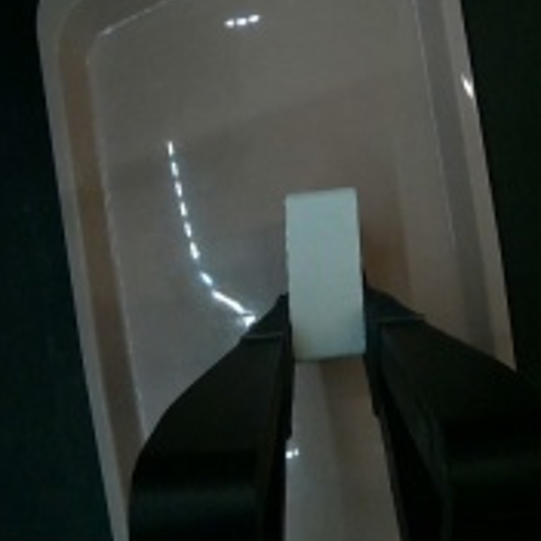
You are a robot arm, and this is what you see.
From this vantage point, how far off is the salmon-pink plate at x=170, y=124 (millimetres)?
Approx. 180 mm

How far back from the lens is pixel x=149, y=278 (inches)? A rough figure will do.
Approx. 7 in

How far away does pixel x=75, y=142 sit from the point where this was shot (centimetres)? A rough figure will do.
Approx. 18 cm

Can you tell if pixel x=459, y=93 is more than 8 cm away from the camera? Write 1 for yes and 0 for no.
1

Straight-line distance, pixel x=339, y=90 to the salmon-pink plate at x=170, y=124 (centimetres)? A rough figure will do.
Approx. 6 cm

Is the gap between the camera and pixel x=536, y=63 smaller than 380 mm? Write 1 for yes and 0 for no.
1

